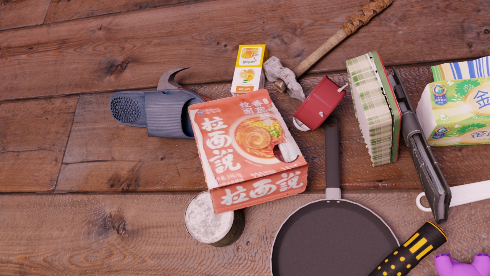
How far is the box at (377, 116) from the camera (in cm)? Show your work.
Opposite edges: (358, 56), (394, 162)
Physical span ≈ 17.7 cm
Span in the image = √((394 − 358)² + (162 − 56)²) = 112 px
Focal length ≈ 350 px
Depth = focal length × physical span / span in the image = 350 × 17.7 / 112 = 55.3 cm
